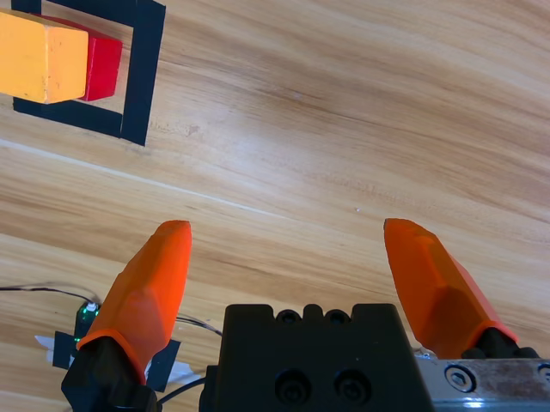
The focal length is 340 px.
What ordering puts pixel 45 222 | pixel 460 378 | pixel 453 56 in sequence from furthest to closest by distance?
pixel 45 222, pixel 453 56, pixel 460 378

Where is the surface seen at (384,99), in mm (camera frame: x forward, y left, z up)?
(255, -84, 87)

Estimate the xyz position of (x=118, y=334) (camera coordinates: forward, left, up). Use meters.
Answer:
(0.085, 0.040, -0.031)

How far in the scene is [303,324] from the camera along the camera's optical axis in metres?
0.077

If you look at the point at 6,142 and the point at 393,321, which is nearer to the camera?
the point at 393,321

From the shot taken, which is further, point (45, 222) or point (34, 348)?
point (34, 348)

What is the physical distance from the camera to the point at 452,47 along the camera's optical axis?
240 mm

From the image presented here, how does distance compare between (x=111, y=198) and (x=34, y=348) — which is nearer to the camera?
(x=111, y=198)

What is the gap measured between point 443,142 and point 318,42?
12.6 cm

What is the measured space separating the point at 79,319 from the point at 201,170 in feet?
0.666

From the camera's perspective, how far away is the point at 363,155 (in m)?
0.275

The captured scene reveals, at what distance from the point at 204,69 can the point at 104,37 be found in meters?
0.068

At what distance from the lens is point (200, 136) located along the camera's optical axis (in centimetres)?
26.8

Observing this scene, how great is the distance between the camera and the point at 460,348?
96 mm

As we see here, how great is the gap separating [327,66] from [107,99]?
0.551ft

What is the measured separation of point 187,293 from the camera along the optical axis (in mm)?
334

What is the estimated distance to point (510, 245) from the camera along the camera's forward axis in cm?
31.1

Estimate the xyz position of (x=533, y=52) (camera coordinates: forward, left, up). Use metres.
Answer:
(0.241, -0.187, 0.116)

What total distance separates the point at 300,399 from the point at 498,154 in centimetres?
28.8

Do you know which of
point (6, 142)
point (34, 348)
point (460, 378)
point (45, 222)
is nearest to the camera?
point (460, 378)

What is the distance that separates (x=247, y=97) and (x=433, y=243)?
0.185 meters

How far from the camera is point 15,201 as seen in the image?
291mm

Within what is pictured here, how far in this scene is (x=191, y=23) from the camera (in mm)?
233
